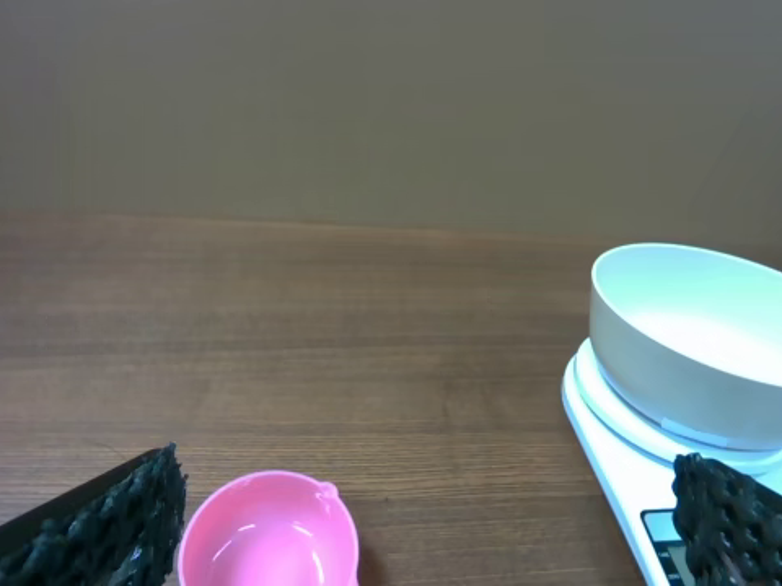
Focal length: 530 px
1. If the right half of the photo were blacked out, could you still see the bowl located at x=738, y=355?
no
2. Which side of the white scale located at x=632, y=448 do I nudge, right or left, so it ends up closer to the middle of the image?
right
